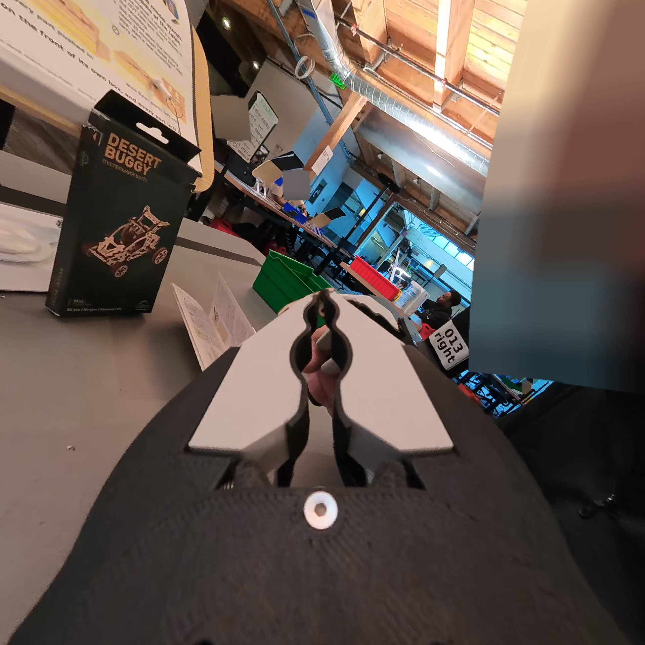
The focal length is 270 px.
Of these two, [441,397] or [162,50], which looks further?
[162,50]

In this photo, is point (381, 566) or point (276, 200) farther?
point (276, 200)

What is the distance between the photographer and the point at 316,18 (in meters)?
3.181

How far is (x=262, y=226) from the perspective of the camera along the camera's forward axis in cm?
339.0

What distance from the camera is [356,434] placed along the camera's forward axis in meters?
0.068

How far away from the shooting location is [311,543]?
0.148 feet

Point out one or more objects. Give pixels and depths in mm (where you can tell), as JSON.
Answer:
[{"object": "open booklet", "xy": [212, 321]}, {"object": "grey table", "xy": [87, 383], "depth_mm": 229}, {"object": "green bin", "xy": [283, 275], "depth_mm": 613}]

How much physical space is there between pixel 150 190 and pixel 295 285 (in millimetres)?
347

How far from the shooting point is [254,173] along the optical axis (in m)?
2.692

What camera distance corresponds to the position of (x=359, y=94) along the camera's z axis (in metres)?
3.948

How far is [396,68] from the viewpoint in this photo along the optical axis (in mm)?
3945

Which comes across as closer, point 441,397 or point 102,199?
point 441,397

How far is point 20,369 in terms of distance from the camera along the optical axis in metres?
0.206

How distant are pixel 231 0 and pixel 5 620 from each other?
7.620m

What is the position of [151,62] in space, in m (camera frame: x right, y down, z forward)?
(-0.192, -0.291, 0.303)

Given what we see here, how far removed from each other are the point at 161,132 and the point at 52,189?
0.326 meters

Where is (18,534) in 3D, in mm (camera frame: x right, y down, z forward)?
(-162, 113, 144)

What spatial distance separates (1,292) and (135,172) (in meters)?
0.162
